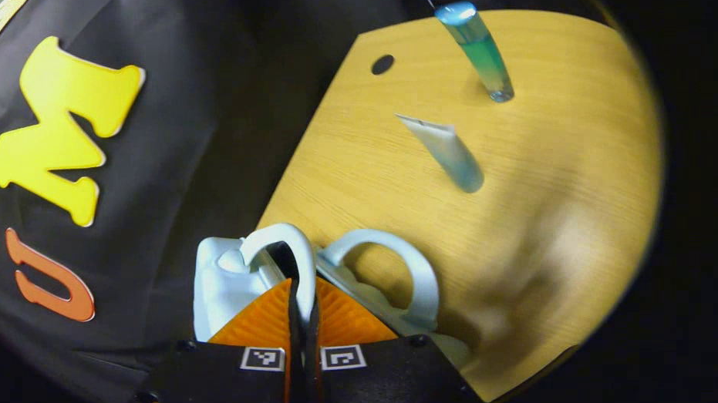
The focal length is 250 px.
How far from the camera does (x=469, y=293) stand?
0.184 meters

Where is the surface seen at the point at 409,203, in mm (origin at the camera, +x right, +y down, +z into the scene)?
(54, 3, 256)

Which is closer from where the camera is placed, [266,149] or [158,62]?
[158,62]

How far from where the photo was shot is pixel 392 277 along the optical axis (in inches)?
9.28

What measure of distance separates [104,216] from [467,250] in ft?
1.751

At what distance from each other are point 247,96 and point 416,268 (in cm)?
39.6

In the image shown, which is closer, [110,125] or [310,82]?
[110,125]

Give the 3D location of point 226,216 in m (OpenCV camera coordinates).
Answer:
(-0.248, 0.037, 0.414)

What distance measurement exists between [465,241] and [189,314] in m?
0.596

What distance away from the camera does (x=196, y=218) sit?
37.5 cm

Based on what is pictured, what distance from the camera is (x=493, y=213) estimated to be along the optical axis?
195 millimetres

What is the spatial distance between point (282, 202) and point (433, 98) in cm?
31.4

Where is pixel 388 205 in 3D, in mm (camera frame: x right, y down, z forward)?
(33, 5, 273)

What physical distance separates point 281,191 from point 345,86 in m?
0.257

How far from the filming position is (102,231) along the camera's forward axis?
252mm

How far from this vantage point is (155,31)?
0.633 feet

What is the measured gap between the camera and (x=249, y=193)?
16.92 inches

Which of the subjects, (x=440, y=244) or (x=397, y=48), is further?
(x=397, y=48)

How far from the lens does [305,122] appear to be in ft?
1.488

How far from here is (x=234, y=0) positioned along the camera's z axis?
0.250 m

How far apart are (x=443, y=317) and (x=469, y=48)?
25.9cm
